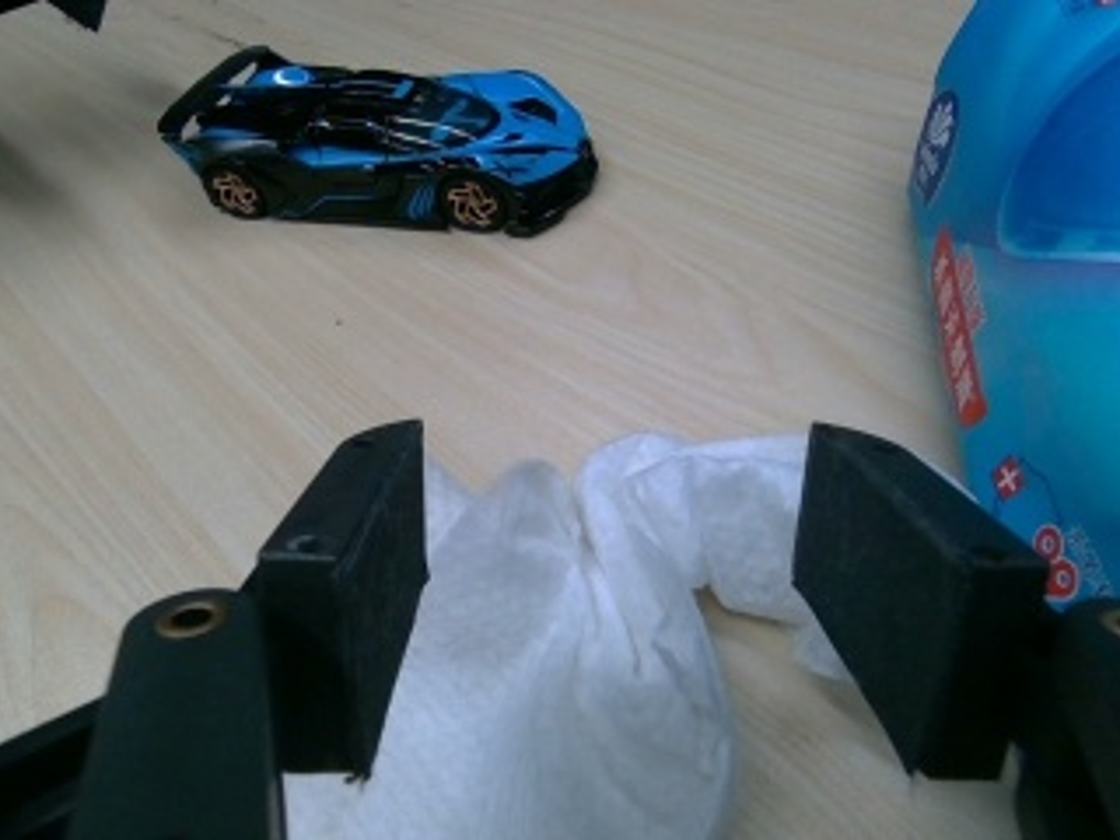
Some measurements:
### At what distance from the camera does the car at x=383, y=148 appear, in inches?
10.0 in

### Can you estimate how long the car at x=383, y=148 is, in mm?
153 mm

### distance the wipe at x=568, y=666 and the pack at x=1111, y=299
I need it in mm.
116 mm

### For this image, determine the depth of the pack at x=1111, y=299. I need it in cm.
12.4 cm

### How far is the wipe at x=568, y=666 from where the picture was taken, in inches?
6.0 in

